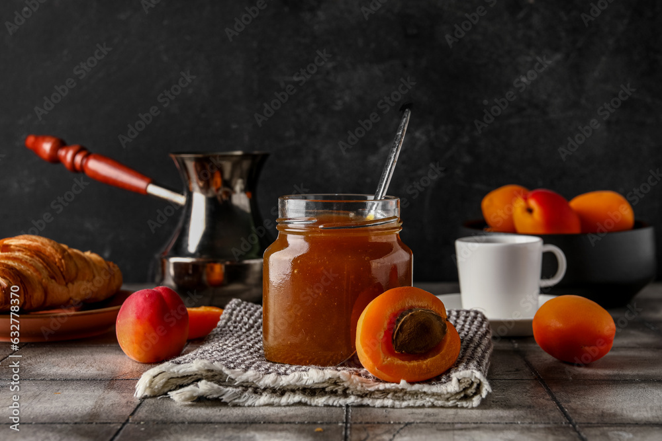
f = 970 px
1. Depth-wise, the white ceramic cup or the halved apricot at (406, 336): which comes first?
The halved apricot
2. Estimate the camera's range to the grey woven napkin. A rough figure will do. Don't use digits.
Fifty-one centimetres
3. At what distance from the camera does point (514, 290) appear? A rough figure will do. Don't use digits.
Sixty-three centimetres
4. For the glass jar of apricot jam at (328, 274) and point (34, 217), which is farther from the camera?
Point (34, 217)
5. Compute the depth of the turkish coffee pot in camera coordinates. A rough figure will do. Don't use digits.
Seventy centimetres
6. Is the separation between the black bowl and the camera under 31 centimetres?
No
